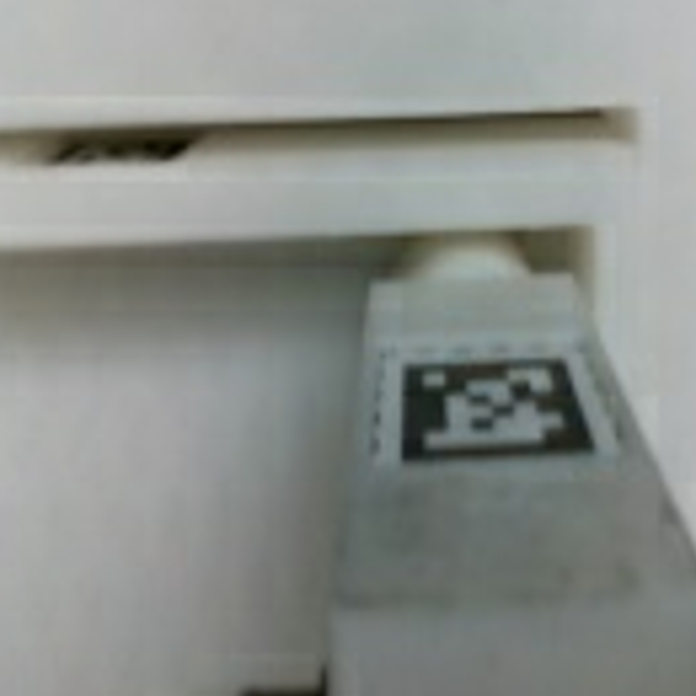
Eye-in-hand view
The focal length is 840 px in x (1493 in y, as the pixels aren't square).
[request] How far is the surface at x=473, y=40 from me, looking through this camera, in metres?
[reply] 0.117 metres
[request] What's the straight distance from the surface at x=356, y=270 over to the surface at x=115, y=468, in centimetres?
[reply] 4.9 centimetres
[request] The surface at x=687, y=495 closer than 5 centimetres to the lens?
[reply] no
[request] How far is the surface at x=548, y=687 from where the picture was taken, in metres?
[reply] 0.066 metres
